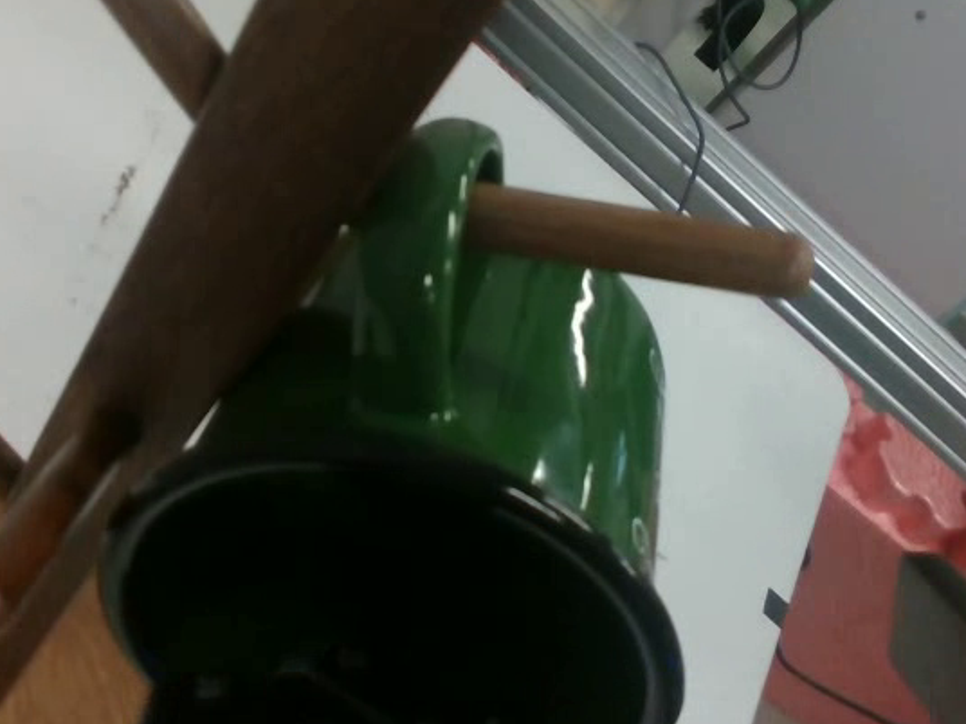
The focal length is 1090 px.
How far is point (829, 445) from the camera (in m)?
0.67
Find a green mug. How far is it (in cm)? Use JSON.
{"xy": [557, 357], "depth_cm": 16.9}
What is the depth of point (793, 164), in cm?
107.1
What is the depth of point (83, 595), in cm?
37.8
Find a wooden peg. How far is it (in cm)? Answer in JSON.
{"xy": [640, 238], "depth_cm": 15.0}
